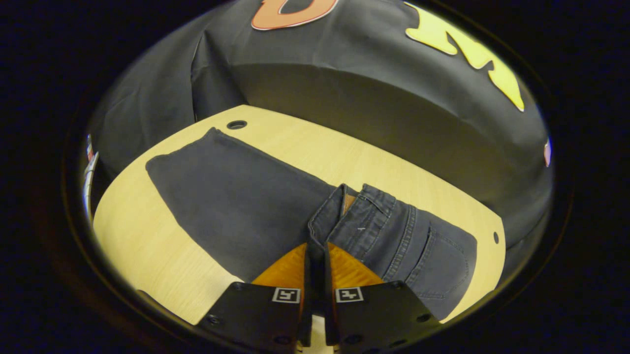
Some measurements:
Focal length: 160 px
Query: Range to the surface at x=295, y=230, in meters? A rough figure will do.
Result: Approximately 0.19 meters.
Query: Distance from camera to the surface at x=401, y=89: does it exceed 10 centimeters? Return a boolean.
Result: True
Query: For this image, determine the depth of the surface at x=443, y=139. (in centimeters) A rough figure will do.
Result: That's 28 centimeters.
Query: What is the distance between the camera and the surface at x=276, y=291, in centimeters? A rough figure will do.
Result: I'd say 7 centimeters.
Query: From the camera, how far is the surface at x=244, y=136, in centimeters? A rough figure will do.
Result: Depth: 34 centimeters.
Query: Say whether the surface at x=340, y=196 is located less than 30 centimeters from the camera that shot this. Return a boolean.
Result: True
